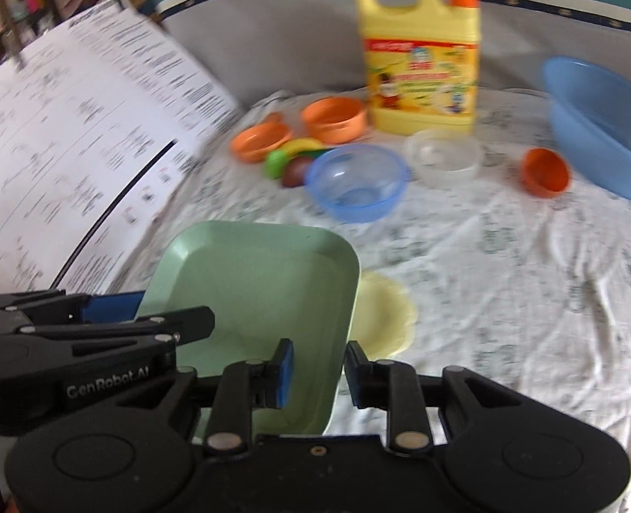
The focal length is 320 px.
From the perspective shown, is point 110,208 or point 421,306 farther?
point 110,208

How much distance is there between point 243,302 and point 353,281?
6.5 centimetres

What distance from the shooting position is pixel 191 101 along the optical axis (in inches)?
22.32

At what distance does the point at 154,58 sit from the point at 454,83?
58.3 cm

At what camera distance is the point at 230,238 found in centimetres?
20.0

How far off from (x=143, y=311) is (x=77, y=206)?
342 millimetres

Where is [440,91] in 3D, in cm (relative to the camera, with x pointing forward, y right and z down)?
(35.2, 16.0, -21.4)

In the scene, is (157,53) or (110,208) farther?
(157,53)

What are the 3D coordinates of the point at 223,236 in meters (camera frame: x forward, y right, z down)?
(0.202, -0.060, -0.013)

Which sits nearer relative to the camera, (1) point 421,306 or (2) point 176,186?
(1) point 421,306

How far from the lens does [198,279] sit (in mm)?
194

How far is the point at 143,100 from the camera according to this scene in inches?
19.18

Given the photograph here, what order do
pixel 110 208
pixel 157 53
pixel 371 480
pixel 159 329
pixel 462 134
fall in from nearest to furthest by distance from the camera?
pixel 371 480, pixel 159 329, pixel 462 134, pixel 110 208, pixel 157 53

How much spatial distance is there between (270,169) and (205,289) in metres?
0.25

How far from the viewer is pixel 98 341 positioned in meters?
0.09

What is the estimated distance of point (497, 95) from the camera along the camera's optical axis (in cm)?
41.0

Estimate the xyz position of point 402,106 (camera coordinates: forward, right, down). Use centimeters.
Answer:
(39.0, 11.8, -20.4)

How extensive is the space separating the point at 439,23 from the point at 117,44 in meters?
0.61

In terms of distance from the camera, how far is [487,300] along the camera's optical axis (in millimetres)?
257

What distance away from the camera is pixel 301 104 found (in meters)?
0.53

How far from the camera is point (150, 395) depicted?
7.4cm

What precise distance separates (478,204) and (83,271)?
523mm

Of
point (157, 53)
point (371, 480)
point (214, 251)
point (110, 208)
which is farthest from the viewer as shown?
point (157, 53)
